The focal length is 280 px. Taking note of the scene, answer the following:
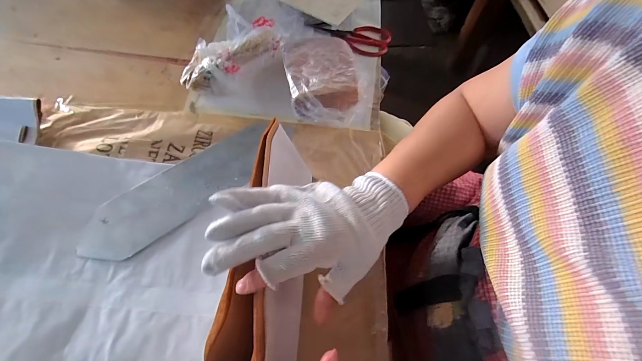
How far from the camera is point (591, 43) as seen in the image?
0.657 feet

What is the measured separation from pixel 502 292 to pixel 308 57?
1.458 ft

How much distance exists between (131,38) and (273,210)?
611 millimetres

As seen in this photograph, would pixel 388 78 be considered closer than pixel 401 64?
Yes

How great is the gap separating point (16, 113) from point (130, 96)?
0.153 metres

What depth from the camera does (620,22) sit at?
7.25 inches

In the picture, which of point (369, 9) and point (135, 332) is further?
point (369, 9)

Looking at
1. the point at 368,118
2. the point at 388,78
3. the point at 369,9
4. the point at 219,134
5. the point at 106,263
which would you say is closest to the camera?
the point at 106,263

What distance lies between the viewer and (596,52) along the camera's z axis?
200 mm

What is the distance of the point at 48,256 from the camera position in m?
0.358

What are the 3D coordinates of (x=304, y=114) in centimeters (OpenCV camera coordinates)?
(-2.8, -11.4, 47.8)

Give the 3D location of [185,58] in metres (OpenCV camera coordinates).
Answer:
(-0.278, -0.249, 0.568)

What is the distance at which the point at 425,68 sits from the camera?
1590mm

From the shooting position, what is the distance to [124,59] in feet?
1.825

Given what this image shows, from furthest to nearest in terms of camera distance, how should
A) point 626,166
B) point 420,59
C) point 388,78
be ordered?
point 420,59 > point 388,78 > point 626,166

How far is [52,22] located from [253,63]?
19.26 inches

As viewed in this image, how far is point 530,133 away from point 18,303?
580 millimetres

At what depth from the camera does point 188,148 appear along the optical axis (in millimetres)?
457

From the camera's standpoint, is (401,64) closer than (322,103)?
No

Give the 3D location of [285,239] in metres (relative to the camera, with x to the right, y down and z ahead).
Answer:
(-0.028, 0.048, 0.225)

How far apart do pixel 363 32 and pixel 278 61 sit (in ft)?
0.735

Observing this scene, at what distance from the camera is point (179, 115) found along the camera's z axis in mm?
484

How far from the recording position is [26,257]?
13.94 inches
